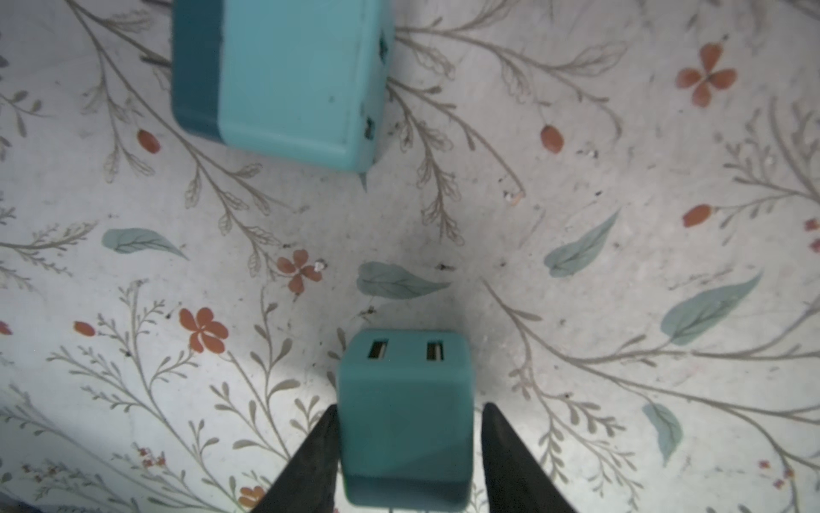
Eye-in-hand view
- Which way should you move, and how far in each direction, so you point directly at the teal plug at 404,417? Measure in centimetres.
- Move 0.1 centimetres left and 1.4 centimetres up to align with the teal plug at 404,417.
